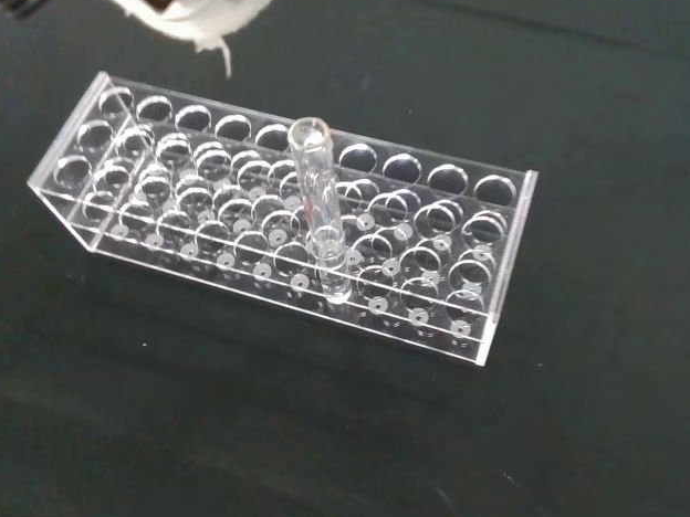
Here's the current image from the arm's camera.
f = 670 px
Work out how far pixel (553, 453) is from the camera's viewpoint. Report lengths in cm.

34.2 cm.

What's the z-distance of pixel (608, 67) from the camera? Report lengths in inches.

17.7 in.

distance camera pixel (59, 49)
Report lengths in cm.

50.0 cm.

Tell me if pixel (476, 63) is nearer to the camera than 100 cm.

Yes.

